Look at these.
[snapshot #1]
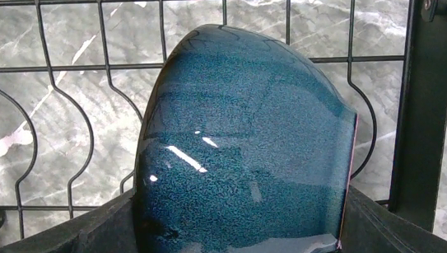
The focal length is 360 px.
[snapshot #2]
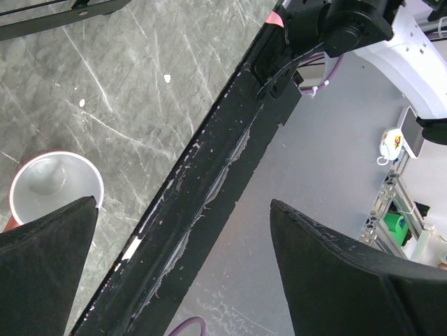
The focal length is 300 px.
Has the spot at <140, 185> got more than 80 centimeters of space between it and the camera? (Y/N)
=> N
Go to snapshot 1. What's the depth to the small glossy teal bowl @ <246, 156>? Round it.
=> about 11 centimeters
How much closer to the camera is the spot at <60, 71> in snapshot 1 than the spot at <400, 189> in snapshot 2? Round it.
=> 53 centimeters
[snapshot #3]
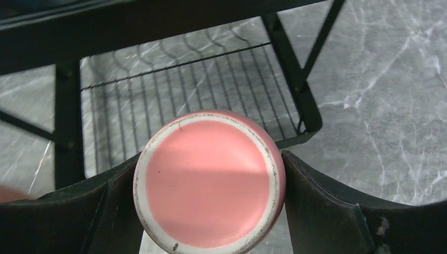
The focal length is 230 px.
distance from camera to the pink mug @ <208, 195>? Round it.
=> about 10 centimeters
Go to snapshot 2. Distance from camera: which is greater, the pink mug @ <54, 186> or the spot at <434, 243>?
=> the spot at <434, 243>
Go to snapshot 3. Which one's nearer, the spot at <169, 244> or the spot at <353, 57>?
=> the spot at <169, 244>
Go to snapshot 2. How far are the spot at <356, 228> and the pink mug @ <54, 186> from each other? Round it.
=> about 63 centimeters
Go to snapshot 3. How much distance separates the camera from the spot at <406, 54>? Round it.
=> about 35 centimeters
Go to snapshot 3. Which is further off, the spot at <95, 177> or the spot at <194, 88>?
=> the spot at <194, 88>
